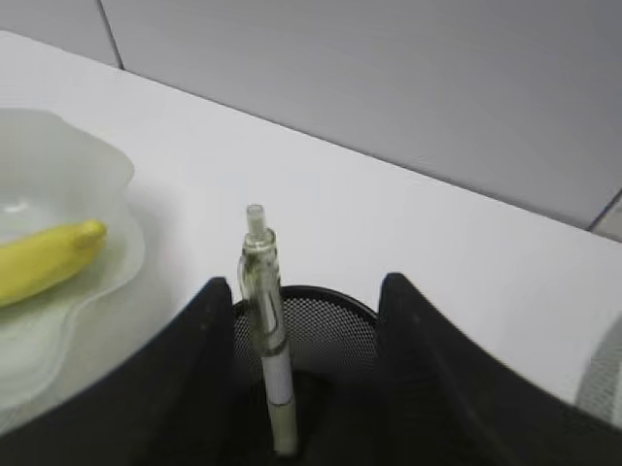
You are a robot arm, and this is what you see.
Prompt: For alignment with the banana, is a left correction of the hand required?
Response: yes

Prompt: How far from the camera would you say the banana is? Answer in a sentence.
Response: It's about 24.5 centimeters away.

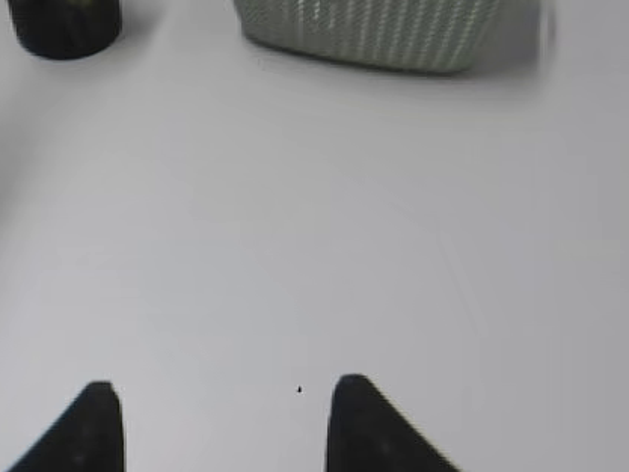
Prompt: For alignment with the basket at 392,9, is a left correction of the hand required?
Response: no

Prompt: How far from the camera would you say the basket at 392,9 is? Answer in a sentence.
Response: It's about 44.6 centimeters away.

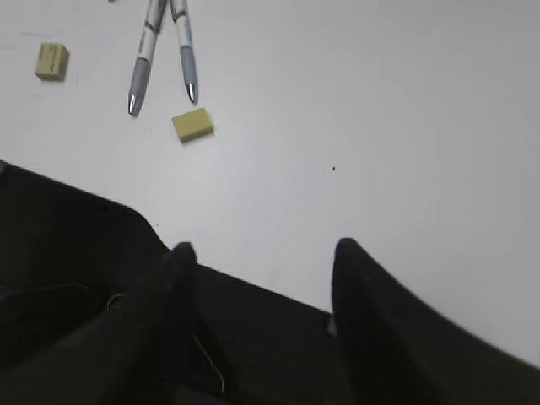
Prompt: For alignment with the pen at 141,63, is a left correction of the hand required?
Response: yes

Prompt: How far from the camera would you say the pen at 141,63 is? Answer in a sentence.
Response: It's about 36.4 centimeters away.

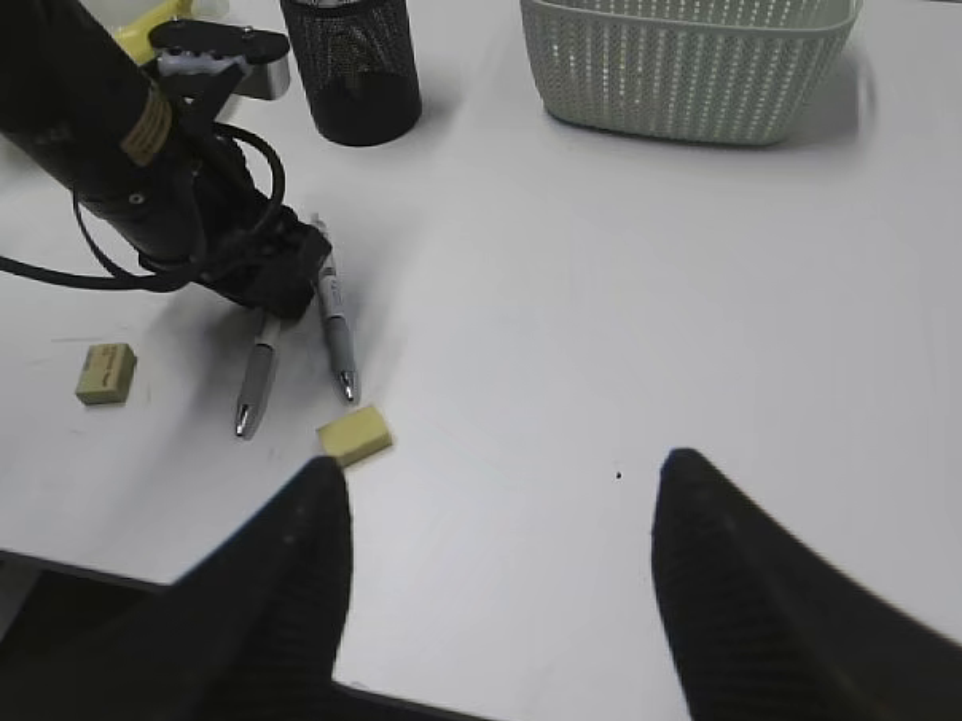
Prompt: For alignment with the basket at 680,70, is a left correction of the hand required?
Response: no

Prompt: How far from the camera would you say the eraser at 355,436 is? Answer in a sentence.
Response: It's about 36.2 centimeters away.

